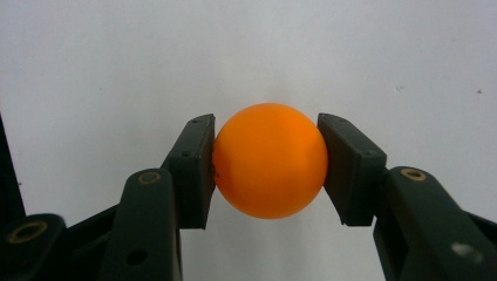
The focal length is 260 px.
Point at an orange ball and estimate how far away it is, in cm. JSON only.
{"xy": [270, 155], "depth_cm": 8.7}
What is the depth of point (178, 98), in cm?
15.8
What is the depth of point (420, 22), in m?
0.151
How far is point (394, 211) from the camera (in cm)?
6.7
